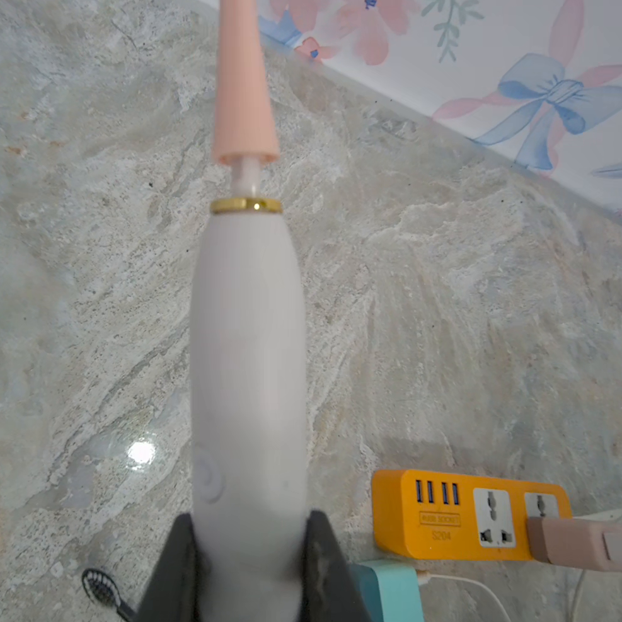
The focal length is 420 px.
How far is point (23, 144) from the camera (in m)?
0.29
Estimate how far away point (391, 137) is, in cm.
44.0
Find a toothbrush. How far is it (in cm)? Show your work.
Position in the image: (245, 311)
Opposite edges: (193, 284), (300, 282)
Span in the image = sqrt((300 - 193)^2 + (284 - 282)^2) = 107 px
Real span ≈ 2.1 cm
Depth = focal length * real span / span in the image = 420 * 2.1 / 107 = 8.2 cm
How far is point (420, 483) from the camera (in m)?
0.28
